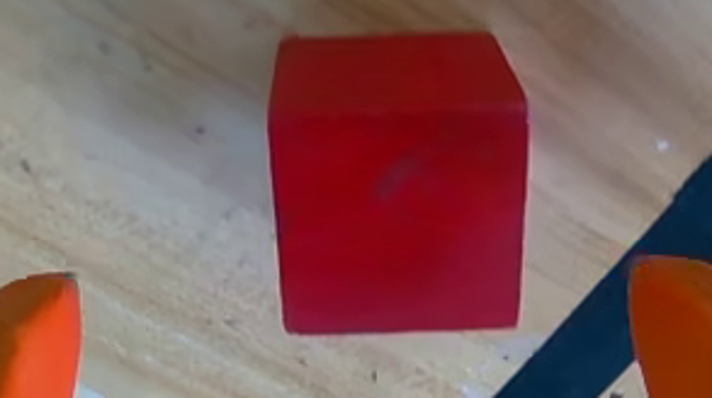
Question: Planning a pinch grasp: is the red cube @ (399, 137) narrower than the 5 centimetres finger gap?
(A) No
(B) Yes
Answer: B

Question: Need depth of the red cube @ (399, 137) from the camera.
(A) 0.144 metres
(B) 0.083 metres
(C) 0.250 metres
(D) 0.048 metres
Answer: A

